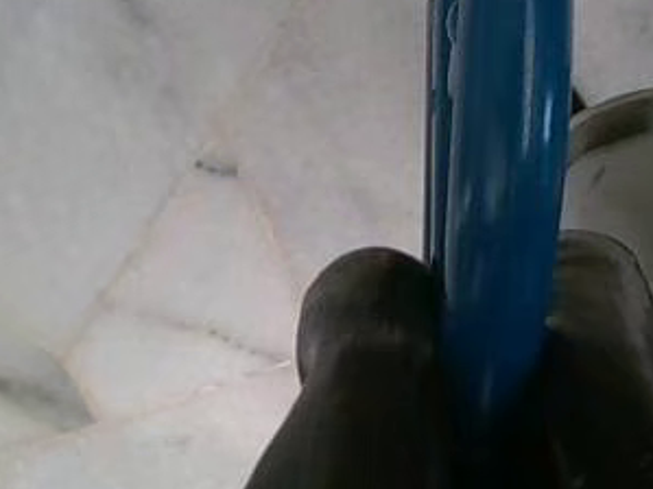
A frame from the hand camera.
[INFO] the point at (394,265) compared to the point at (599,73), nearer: point at (394,265)
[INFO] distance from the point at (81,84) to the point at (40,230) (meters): 0.119
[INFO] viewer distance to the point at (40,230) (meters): 0.698
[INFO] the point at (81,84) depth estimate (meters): 0.663
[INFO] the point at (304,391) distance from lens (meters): 0.071
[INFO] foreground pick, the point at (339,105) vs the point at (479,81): point at (479,81)
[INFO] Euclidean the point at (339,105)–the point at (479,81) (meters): 0.567
